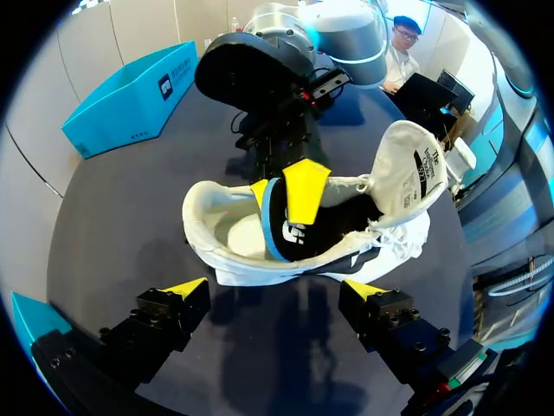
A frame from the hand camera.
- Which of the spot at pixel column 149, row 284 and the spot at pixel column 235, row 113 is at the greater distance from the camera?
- The spot at pixel column 235, row 113
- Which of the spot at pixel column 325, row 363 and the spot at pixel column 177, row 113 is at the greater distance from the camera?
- The spot at pixel column 177, row 113
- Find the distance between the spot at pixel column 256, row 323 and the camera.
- 6.9 in
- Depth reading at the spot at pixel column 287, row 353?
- 6.3 in
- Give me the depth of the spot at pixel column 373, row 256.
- 6.3 in
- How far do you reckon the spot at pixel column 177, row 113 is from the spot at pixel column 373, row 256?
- 18.4 in
